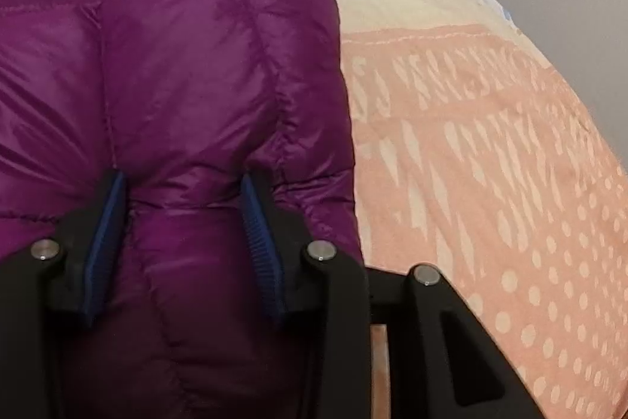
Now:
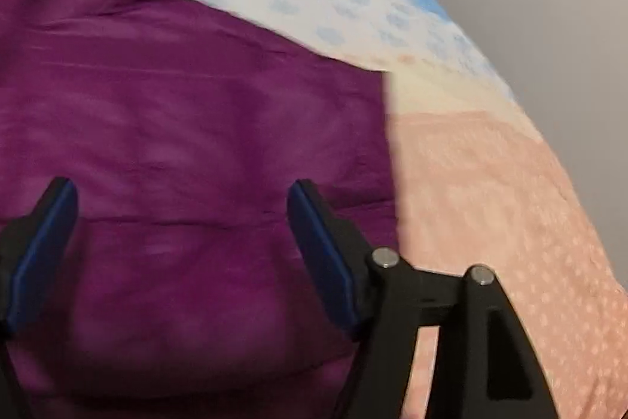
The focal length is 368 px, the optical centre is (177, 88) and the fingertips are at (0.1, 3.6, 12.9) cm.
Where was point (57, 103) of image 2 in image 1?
out of view
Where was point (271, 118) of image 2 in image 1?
[143, 47]
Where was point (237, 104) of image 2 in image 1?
[92, 34]
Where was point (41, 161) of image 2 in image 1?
out of view
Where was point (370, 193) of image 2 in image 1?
[301, 141]
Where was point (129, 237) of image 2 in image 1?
out of view
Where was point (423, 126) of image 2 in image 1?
[401, 45]
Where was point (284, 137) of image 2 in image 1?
[157, 69]
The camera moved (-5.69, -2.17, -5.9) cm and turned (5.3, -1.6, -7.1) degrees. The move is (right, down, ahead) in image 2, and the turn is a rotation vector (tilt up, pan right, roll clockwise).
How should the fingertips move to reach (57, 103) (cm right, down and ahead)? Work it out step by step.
Match in image 1: out of view, so can't triangulate
Depth by eye ≈ 18.9 cm
Right of the camera ≈ -6.4 cm
Down from the camera ≈ 0.8 cm
From the fingertips = (right, down, depth) - fingertips = (-6.4, 0.8, 18.9) - (0.1, 3.6, 12.9) = (-6.5, -2.8, 6.0) cm
Between the fingers? no
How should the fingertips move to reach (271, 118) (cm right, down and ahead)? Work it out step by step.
Match in image 1: (143, 47)
Lens distortion: small
With the camera's turn undone = (143, 47) rotated by (-5.3, 1.6, 7.1) degrees = (157, 78)
Shift in x = 157 - 271 = -114 px
Pixels from centre = 157 - 177 = -20 px
Depth = (focal length * move right - pixels from centre * move ahead) / shift = (368 * (-5.69) - (-20) * (-5.9)) / (-114) = (-2093.92 - 118) / (-114) = -2211.92 / (-114) = 19.4 cm
Right of the camera = (x - centre x) * depth / focal length = (271 - 177) * 19.4 / 368 = 5.0 cm
Down from the camera = (y - centre y) * depth / focal length = (118 - 88) * 19.4 / 368 = 1.6 cm
From the fingertips = (right, down, depth) - fingertips = (5.0, 1.6, 19.4) - (0.1, 3.6, 12.9) = (4.9, -2.0, 6.5) cm
Between the fingers? no
